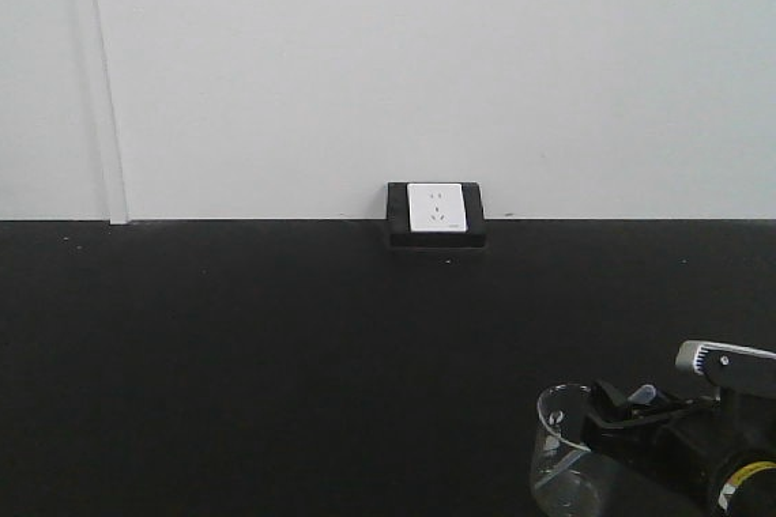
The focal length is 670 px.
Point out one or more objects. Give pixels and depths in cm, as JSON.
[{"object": "black socket mounting box", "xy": [418, 214], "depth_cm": 102.6}]
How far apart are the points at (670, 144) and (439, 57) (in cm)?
40.2
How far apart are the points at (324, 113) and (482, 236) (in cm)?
30.5
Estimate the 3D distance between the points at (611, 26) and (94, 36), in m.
0.76
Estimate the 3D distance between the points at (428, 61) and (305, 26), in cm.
18.8
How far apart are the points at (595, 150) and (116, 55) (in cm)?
75.3
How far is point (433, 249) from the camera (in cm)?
101.1
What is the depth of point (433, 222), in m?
1.02
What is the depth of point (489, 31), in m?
0.97
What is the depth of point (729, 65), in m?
1.00
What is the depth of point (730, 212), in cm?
110.1
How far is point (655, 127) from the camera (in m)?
1.05
